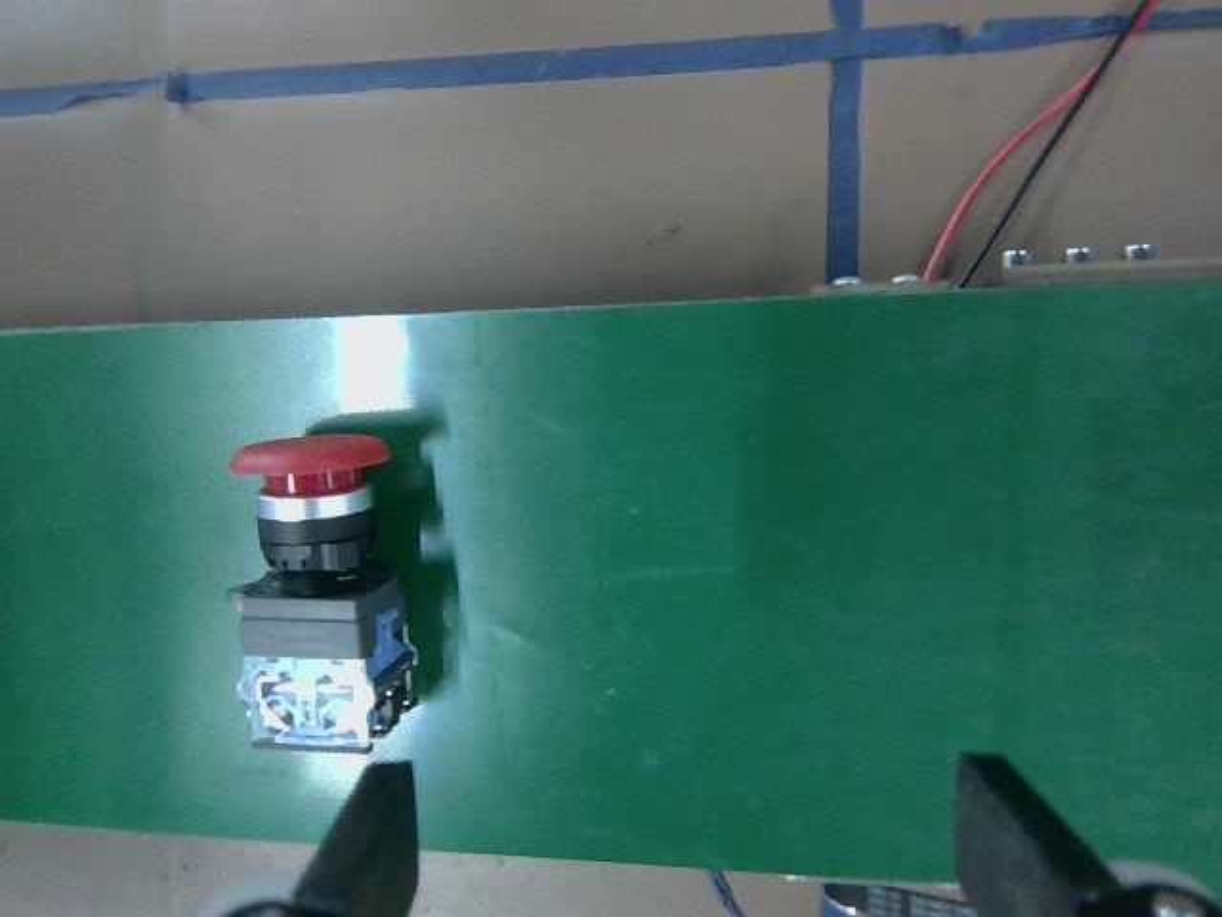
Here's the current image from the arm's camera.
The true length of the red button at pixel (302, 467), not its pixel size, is 1.4 in.
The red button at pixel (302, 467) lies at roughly 8.8 in from the camera.
